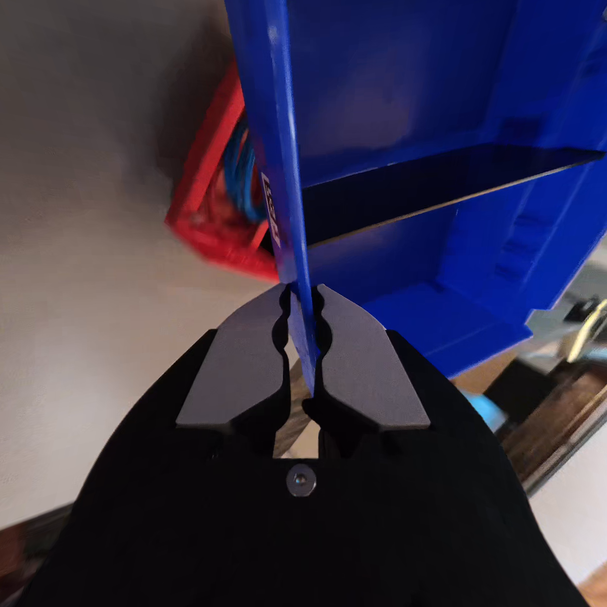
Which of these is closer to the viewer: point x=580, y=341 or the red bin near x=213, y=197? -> The red bin near x=213, y=197.
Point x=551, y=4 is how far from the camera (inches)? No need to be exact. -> 6in.
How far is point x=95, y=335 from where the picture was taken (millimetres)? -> 320mm.
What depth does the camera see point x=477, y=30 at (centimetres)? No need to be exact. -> 16cm.
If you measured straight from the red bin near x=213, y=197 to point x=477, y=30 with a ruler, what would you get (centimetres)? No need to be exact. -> 24cm.
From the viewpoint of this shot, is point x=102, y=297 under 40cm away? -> Yes.
